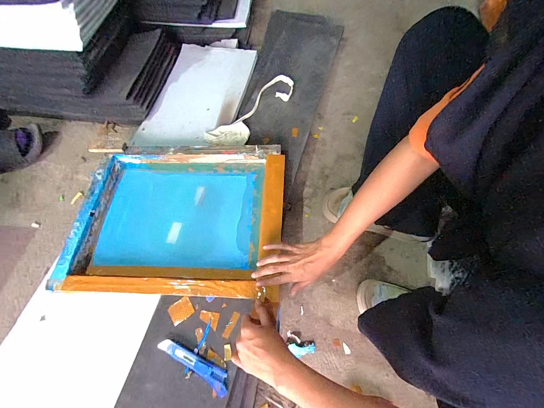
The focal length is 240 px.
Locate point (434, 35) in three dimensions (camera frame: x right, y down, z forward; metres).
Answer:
(0.264, -0.273, 0.385)

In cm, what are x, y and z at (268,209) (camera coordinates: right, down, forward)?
(-0.8, 1.3, 52.0)

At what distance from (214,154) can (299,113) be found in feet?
0.97

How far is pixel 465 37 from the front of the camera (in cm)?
39.3

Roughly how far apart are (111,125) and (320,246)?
76.3 cm

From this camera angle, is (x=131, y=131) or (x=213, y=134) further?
(x=131, y=131)

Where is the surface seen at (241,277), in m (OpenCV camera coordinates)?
(-0.063, 0.154, 0.497)

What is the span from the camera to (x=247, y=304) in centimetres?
47.8

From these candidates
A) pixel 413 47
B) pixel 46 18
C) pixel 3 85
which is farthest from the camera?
pixel 3 85

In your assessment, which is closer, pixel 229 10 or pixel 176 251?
pixel 176 251

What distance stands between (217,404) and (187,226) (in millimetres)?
346

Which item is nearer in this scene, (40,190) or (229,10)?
(40,190)

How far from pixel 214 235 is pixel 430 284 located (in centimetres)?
50.5

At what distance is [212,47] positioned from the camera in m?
0.82

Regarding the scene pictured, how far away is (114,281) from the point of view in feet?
1.56

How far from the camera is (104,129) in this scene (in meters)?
0.76

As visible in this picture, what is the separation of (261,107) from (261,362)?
2.059 feet

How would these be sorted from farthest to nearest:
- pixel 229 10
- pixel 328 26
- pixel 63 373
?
pixel 229 10
pixel 328 26
pixel 63 373

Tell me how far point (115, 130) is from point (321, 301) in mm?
799

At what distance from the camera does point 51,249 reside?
605mm

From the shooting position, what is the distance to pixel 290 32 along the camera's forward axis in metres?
0.84

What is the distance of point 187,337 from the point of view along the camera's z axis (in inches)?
18.26

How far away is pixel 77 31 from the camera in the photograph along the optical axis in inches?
20.93
